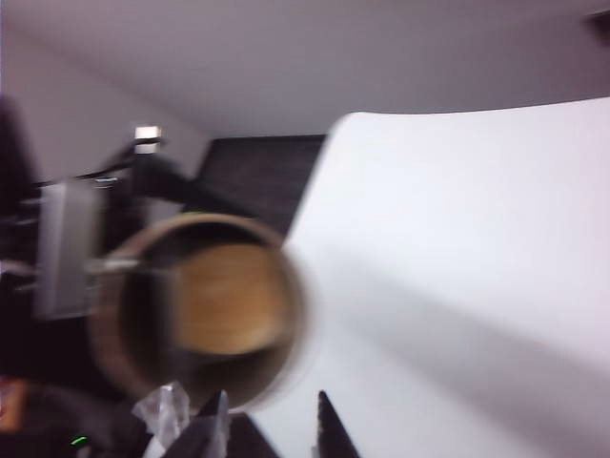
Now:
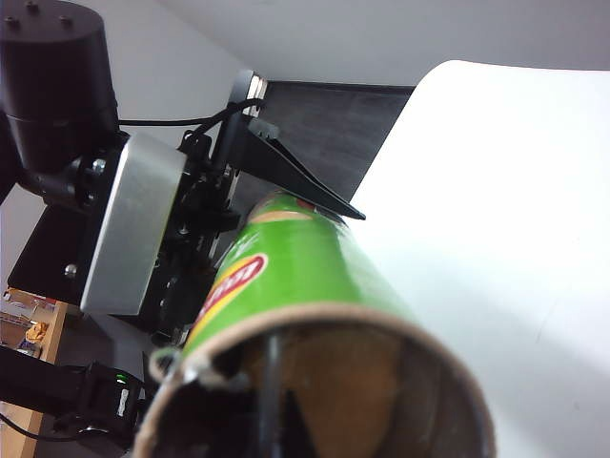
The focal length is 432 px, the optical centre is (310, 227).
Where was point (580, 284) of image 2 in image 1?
[471, 290]
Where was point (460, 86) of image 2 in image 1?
[368, 133]
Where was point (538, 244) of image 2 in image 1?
[437, 261]
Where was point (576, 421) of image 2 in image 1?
[479, 407]
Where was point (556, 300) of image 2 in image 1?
[454, 306]
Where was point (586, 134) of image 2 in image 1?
[464, 164]
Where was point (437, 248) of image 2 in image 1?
[361, 276]
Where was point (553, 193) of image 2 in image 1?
[444, 216]
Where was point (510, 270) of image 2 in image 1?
[418, 286]
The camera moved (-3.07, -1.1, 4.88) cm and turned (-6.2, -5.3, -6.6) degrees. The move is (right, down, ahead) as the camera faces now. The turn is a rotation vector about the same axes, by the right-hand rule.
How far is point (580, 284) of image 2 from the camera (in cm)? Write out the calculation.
Same point in image 1: (471, 290)
Lens distortion: small
Corrected for the turn = (471, 290) rotated by (6.2, 5.3, 6.6) degrees = (510, 265)
Parallax in x = 510 - 580 = -70 px
Pixels from centre = 510 - 310 = 200 px
Depth = (focal length * move right - pixels from centre * move ahead) / parallax = (432 * (-3.07) - 200 * 4.88) / (-70) = (-1326.24 - 976) / (-70) = -2302.24 / (-70) = 32.9 cm
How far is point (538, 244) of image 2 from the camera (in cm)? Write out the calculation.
Same point in image 1: (437, 261)
Lens distortion: small
Corrected for the turn = (437, 261) rotated by (6.2, 5.3, 6.6) degrees = (479, 232)
Parallax in x = 479 - 538 = -59 px
Pixels from centre = 479 - 310 = 169 px
Depth = (focal length * move right - pixels from centre * move ahead) / parallax = (432 * (-3.07) - 169 * 4.88) / (-59) = (-1326.24 - 824.72) / (-59) = -2150.96 / (-59) = 36.5 cm
